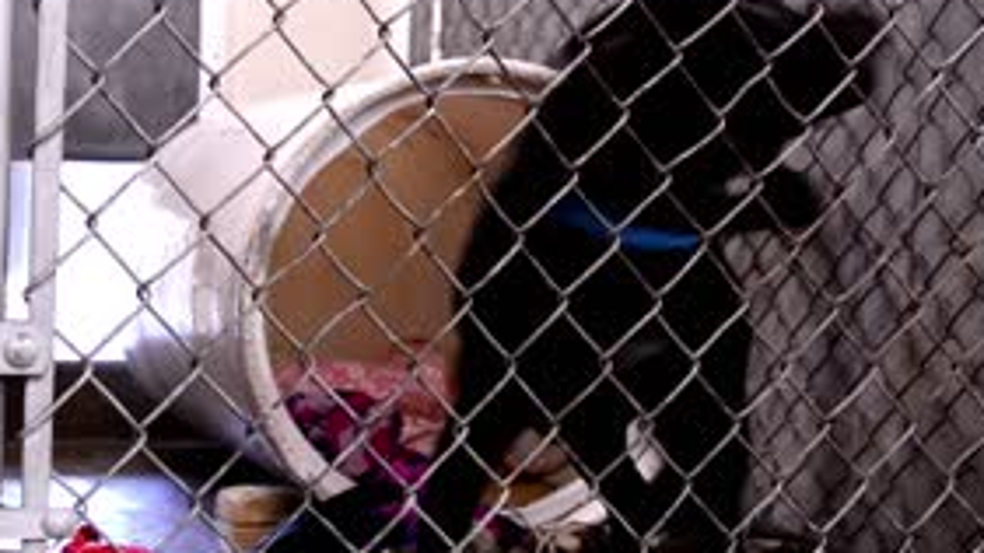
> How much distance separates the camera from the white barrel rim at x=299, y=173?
262.6 cm
